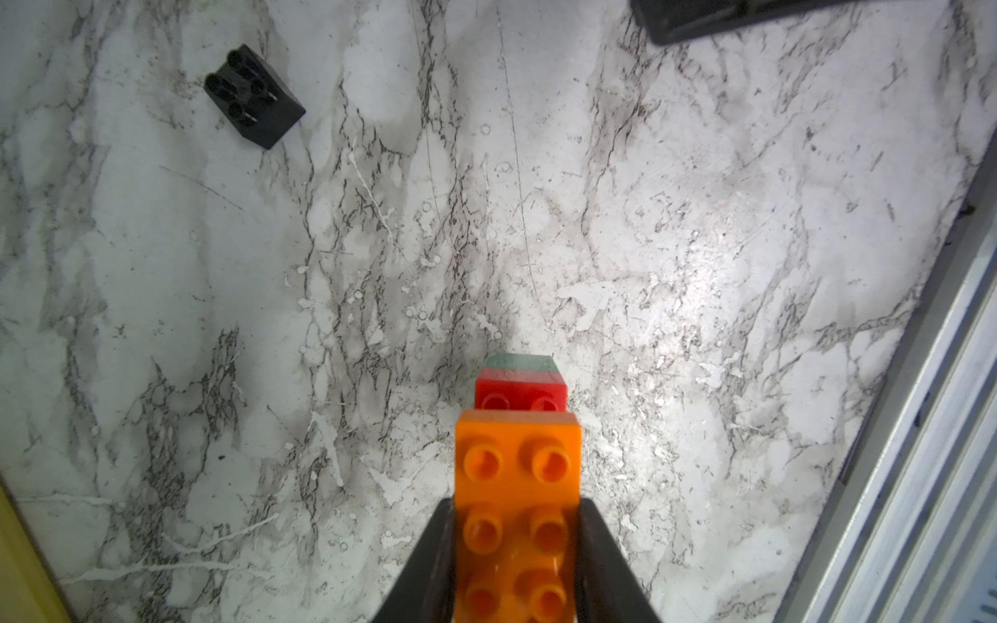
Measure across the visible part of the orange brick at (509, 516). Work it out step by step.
Real size ≈ 2.8 cm
Endpoints: (457, 516), (577, 518)
Size in the image = √((577 − 457)² + (518 − 516)²) = 120 px
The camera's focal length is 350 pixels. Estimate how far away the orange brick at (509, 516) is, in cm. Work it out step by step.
Distance from the camera = focal length × real size / size in the image = 350 × 2.8 / 120 = 8.2 cm
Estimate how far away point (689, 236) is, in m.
0.199
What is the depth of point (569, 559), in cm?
8.0
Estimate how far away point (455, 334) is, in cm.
20.2
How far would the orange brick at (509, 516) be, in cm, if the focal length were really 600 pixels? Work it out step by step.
Distance from the camera = focal length × real size / size in the image = 600 × 2.8 / 120 = 14.0 cm
